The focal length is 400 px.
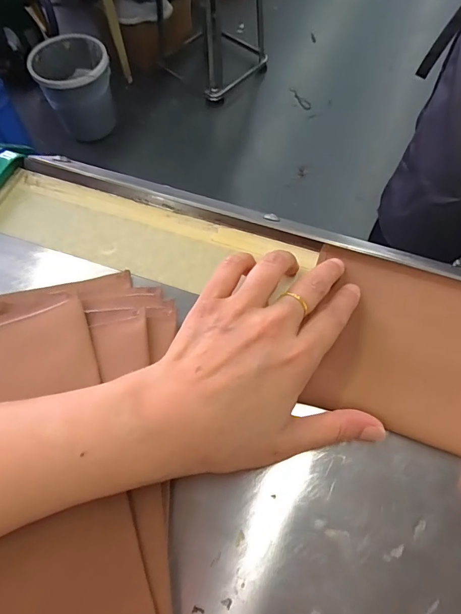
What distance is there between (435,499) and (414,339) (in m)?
0.091

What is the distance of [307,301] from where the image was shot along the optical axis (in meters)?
0.225

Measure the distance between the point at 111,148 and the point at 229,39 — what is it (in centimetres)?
74.4

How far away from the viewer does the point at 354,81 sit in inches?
86.14

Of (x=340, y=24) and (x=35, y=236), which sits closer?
(x=35, y=236)

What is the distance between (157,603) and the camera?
18.3 cm

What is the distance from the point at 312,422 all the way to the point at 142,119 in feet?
5.818

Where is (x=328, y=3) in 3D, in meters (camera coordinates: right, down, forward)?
(0.495, -1.542, 2.014)

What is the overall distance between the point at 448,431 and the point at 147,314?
0.629 feet

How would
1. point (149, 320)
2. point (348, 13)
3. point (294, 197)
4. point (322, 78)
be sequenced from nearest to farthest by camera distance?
point (149, 320), point (294, 197), point (348, 13), point (322, 78)

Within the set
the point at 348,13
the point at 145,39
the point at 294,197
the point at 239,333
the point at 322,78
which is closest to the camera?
the point at 239,333

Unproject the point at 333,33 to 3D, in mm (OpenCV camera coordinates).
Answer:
(541, -1438, 2082)

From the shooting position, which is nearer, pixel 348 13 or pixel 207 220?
pixel 207 220

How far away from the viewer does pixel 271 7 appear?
6.719ft

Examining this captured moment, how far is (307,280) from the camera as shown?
0.752 feet

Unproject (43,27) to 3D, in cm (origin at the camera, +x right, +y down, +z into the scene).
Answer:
(-82.6, -123.4, 175.4)

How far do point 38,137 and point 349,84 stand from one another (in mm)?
1665

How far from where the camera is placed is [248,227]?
293 mm

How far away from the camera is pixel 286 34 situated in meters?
2.128

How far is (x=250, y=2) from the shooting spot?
1914mm

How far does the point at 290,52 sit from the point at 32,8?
127.3 centimetres

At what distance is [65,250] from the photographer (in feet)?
0.952

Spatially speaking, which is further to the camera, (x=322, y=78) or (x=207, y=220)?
(x=322, y=78)
